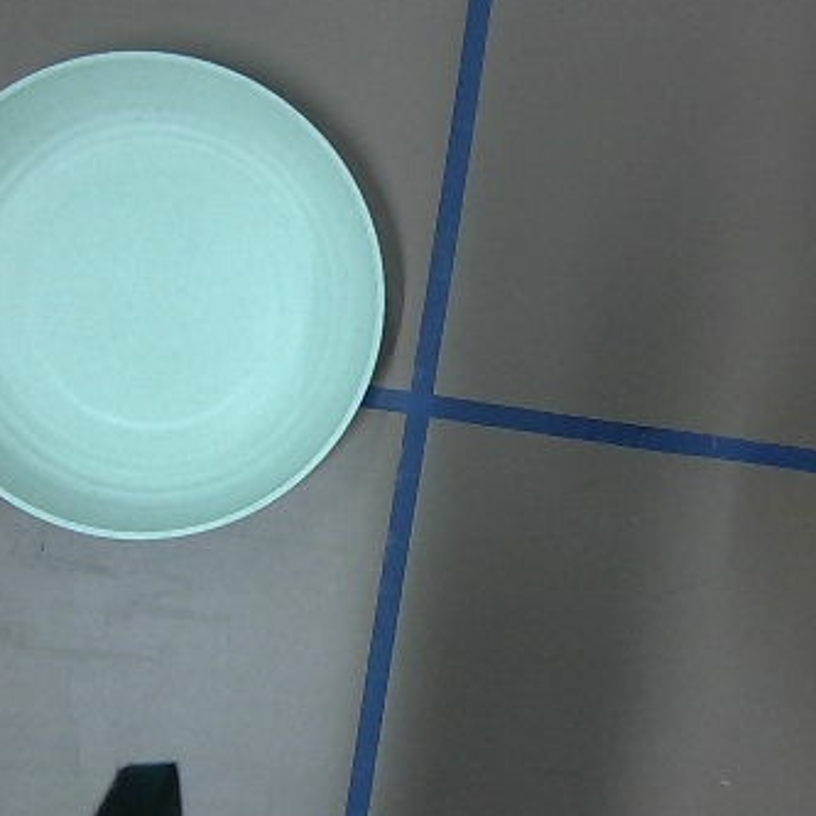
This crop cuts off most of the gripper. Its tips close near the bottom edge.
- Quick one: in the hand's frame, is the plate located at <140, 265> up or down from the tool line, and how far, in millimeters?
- 71 millimeters up
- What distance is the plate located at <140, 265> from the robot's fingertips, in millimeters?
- roughly 371 millimeters
